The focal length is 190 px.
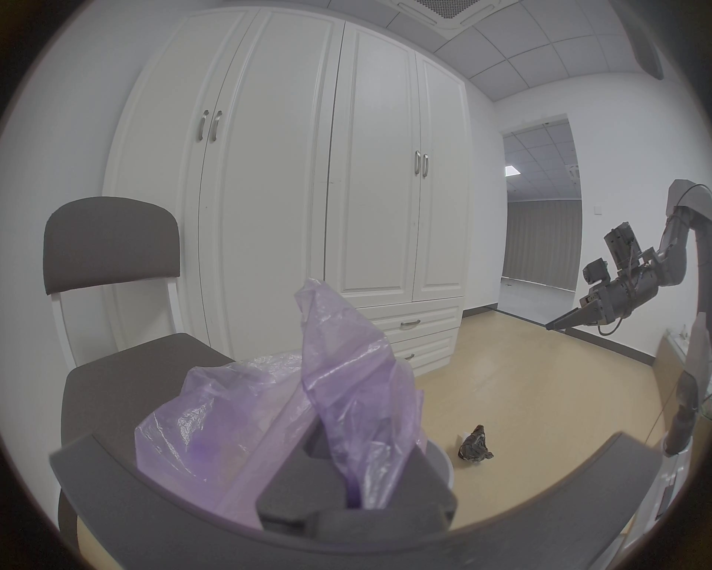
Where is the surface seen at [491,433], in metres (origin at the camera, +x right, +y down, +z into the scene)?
(0.549, 0.593, 0.548)

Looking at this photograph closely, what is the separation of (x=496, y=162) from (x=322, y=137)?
2.44m

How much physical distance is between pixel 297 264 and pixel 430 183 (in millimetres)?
658

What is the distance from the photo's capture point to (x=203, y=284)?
0.49 meters

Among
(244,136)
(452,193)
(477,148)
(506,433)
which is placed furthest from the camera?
(477,148)

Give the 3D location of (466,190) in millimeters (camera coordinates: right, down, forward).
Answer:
(580, -500, 853)

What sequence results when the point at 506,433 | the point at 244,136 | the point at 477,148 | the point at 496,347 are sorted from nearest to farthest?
1. the point at 244,136
2. the point at 506,433
3. the point at 496,347
4. the point at 477,148

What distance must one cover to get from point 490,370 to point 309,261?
120.9 cm

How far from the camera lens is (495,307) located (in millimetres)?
2233

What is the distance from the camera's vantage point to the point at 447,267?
88.8cm

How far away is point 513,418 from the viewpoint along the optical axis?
59.8 cm

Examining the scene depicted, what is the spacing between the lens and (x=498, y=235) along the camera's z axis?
1.99 m

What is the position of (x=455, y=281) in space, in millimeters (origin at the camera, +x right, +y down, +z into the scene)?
(528, -26, 937)

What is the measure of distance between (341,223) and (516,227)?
698.9 cm

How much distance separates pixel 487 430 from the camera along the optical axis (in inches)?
22.50

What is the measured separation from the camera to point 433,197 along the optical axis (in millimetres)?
772

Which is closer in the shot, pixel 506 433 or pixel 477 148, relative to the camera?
pixel 506 433

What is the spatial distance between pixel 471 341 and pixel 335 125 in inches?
64.99

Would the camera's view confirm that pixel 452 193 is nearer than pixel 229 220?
No

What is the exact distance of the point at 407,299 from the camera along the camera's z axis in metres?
0.82

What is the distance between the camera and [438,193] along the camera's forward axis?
0.78 meters

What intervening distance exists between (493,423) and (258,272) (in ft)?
3.58

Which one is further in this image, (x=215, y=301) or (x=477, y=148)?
(x=477, y=148)
